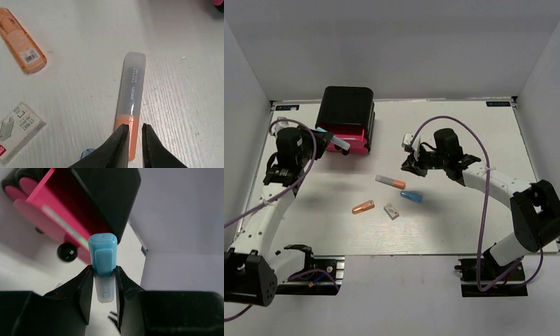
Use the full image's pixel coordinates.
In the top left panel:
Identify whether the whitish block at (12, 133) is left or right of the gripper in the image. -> left
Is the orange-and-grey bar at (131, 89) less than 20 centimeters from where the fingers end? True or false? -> true
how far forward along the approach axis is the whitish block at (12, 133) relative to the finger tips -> ~4.9 centimeters
